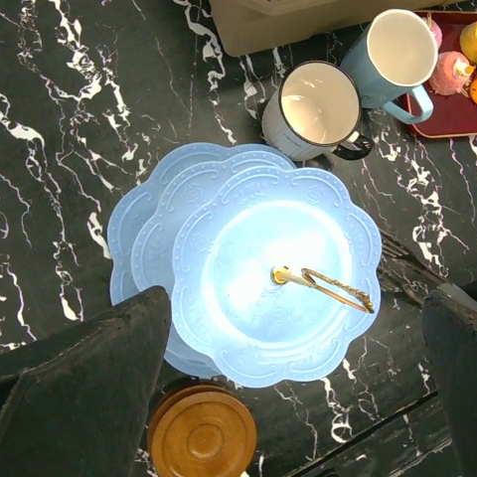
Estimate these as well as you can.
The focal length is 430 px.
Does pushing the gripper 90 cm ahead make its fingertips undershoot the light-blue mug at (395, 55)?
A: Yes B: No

B

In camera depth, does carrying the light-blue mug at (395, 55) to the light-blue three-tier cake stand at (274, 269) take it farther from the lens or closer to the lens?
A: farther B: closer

B

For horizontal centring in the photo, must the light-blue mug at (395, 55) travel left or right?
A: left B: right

A

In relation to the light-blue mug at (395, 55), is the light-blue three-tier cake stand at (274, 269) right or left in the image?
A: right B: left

B

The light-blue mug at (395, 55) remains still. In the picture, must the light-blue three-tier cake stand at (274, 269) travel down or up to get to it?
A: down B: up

B

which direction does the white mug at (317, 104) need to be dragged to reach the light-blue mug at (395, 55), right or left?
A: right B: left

A

